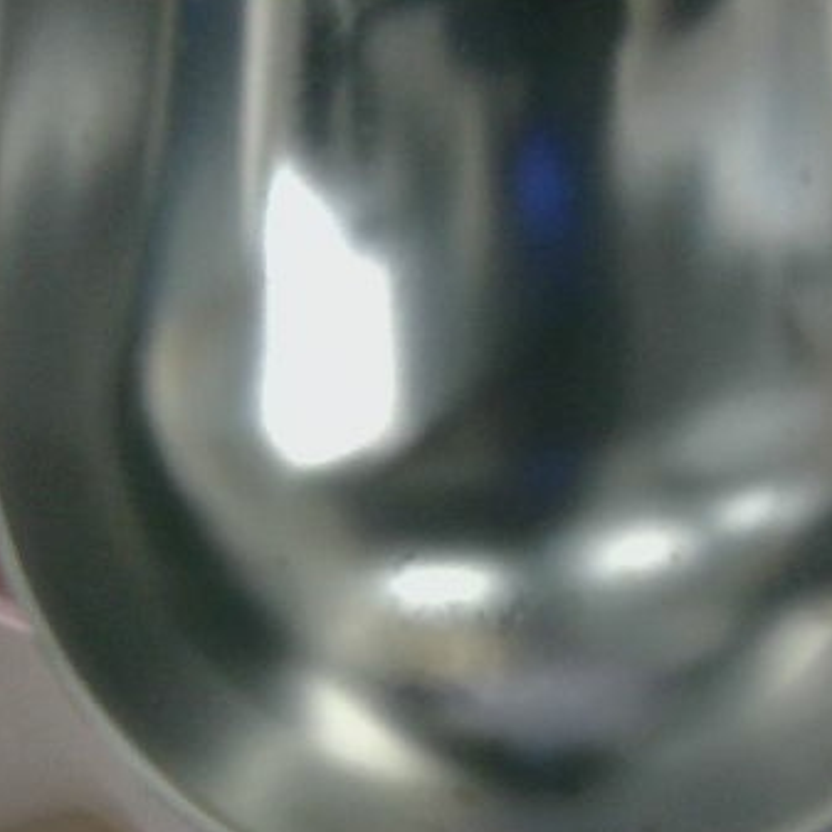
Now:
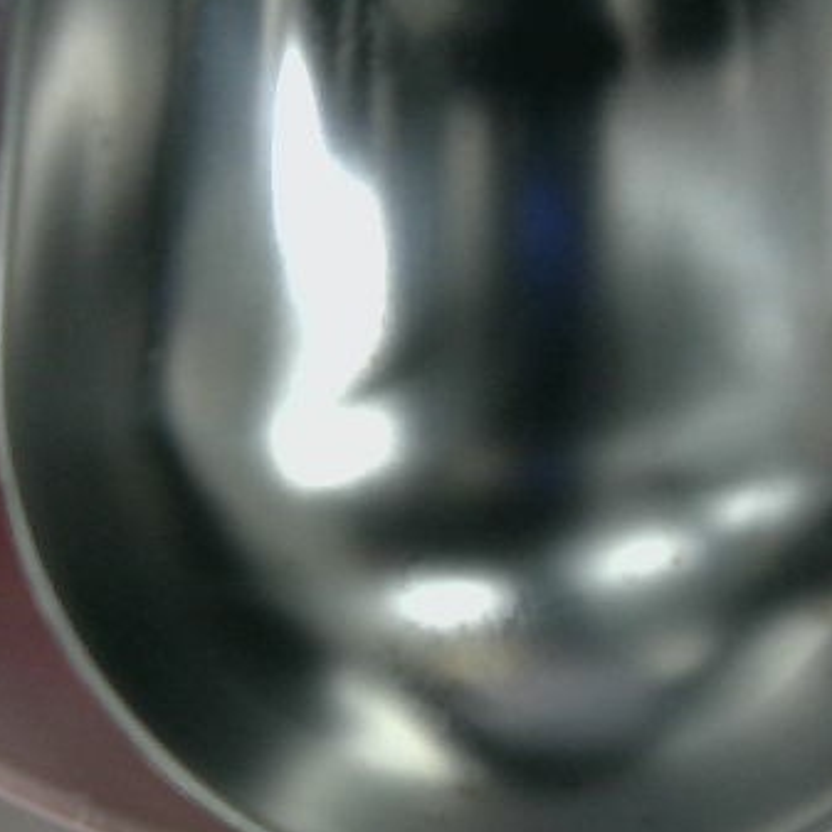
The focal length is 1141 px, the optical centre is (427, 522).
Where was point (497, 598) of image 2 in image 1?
moved
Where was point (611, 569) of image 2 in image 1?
moved
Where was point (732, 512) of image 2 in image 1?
moved
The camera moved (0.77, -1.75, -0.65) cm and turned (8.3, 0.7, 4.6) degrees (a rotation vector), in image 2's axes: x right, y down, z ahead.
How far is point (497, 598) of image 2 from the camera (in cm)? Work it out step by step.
Same point in image 1: it moved, so can't triangulate
Depth by eye ≈ 14.6 cm
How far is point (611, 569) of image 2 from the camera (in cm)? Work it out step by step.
Same point in image 1: it moved, so can't triangulate
Depth by eye ≈ 14.7 cm
